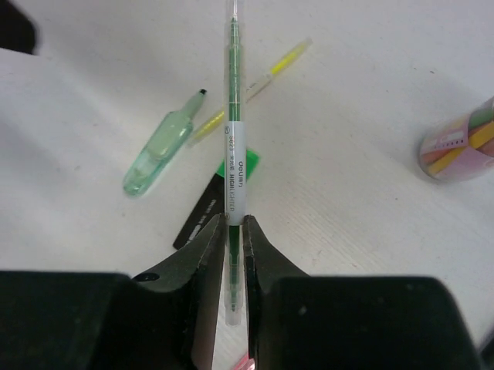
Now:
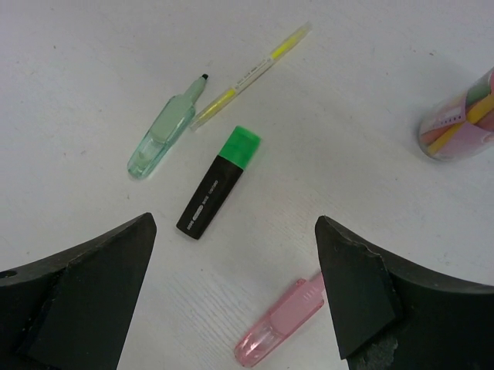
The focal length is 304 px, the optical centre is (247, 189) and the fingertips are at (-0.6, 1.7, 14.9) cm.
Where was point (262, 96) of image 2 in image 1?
[261, 113]
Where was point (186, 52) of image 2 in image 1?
[183, 65]
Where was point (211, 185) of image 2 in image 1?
[208, 204]
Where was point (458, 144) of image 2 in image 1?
[460, 167]
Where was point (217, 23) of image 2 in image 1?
[215, 36]
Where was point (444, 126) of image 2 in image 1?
[446, 148]
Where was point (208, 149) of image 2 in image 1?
[206, 166]
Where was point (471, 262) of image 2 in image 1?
[471, 284]
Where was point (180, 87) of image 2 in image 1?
[178, 101]
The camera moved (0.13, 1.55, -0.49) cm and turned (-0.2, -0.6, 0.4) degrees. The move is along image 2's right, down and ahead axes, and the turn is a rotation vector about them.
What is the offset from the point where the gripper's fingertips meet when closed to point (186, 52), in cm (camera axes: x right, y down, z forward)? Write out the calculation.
Match in image 1: (183, 65)
Lens distortion: small, but the point shifts too little to triangulate reliably
Depth ~ 30.2 cm
Right of the camera ~ -6.1 cm
Down from the camera ~ -13.8 cm
Offset = (right, down, depth) - fingertips = (-6.1, -13.8, 30.2) - (-0.6, 1.7, 14.9) = (-5.5, -15.5, 15.3) cm
Between the fingers? no
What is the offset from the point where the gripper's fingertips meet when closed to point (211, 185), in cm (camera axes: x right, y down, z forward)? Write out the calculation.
Match in image 1: (208, 204)
Lens distortion: small
With the camera's turn undone = (208, 204) rotated by (0.2, 0.6, -0.4) degrees = (211, 203)
Parallax in y = 203 - 185 = 18 px
Pixels from centre = 203 - 189 = 14 px
Depth = (focal length * move down - pixels from centre * move ahead) / parallax = (304 * 1.55 - 14 * (-0.49)) / 18 = (471.2 - (-6.86)) / 18 = 478.06 / 18 = 26.6 cm
Right of the camera = (x - centre x) * depth / focal length = (211 - 247) * 26.6 / 304 = -3.1 cm
Down from the camera = (y - centre y) * depth / focal length = (185 - 189) * 26.6 / 304 = -0.4 cm
Offset = (right, down, depth) - fingertips = (-3.1, -0.4, 26.6) - (-0.6, 1.7, 14.9) = (-2.5, -2.1, 11.7) cm
Between the fingers? no
